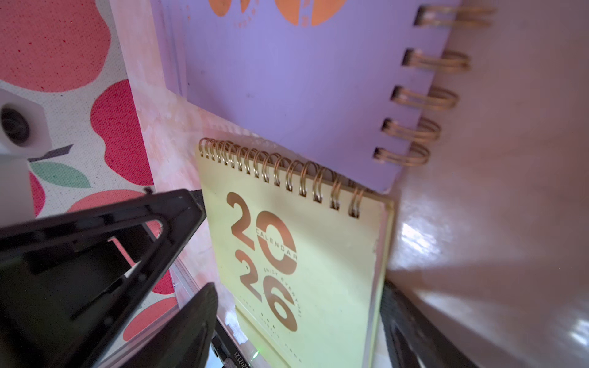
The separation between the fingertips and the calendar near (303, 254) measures 2 centimeters.
